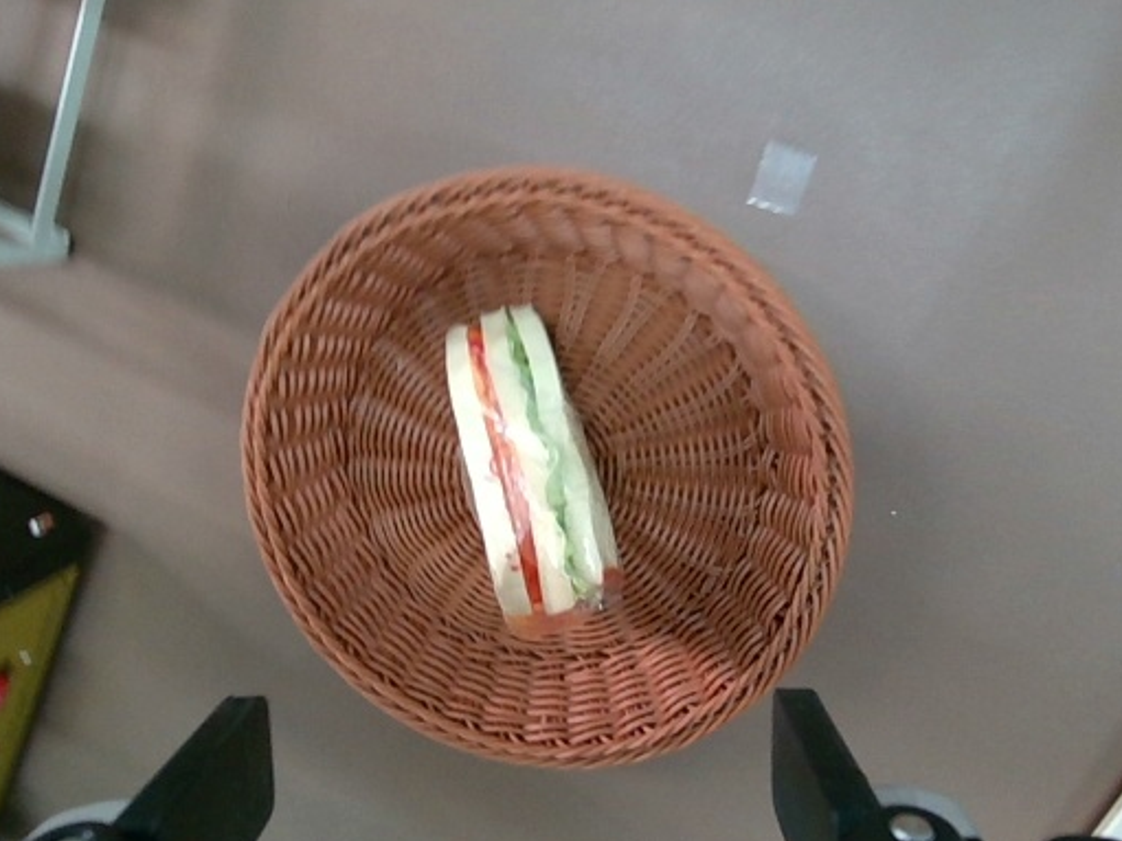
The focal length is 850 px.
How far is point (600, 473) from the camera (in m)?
0.44
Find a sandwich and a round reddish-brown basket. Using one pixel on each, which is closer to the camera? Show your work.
Sandwich: at (525, 468), depth ≈ 36.5 cm
Round reddish-brown basket: at (725, 514), depth ≈ 43.4 cm
Depths: 36.5 < 43.4
Closer to the camera: sandwich
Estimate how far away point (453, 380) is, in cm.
39.6
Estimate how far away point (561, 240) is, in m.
0.41
